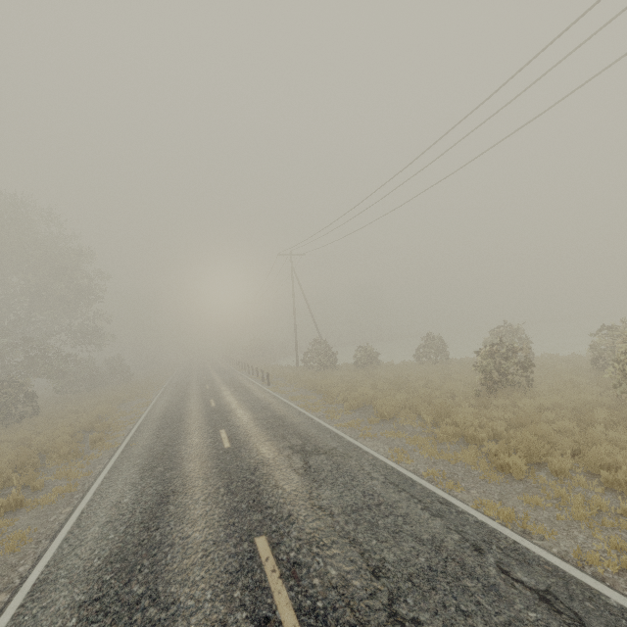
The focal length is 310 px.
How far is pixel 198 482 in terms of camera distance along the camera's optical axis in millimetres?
7914

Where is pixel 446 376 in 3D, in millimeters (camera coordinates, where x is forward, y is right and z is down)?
(17266, 7311, 3480)

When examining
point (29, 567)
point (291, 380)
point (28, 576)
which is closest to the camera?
point (28, 576)

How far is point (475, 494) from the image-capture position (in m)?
6.47

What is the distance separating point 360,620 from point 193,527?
368 centimetres

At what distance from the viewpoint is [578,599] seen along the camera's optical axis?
3.75m

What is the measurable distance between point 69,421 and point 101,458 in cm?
848

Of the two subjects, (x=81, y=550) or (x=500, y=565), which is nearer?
(x=500, y=565)

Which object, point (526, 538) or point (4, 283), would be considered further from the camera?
point (4, 283)

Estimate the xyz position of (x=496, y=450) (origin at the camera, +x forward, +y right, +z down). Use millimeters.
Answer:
(7770, 4528, 3387)

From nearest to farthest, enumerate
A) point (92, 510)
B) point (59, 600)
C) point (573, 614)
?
1. point (573, 614)
2. point (59, 600)
3. point (92, 510)

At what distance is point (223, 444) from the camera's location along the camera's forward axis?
1057 centimetres

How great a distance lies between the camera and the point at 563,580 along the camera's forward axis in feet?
13.2

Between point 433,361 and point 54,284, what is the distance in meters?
31.5

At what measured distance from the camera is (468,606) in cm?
375

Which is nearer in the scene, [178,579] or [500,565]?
[500,565]

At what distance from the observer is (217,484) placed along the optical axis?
7.67 metres

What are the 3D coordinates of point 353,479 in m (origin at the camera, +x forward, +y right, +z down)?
(7.22, 0.91, 3.83)

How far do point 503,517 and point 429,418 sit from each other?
17.2 ft

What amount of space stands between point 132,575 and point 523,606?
18.1 ft
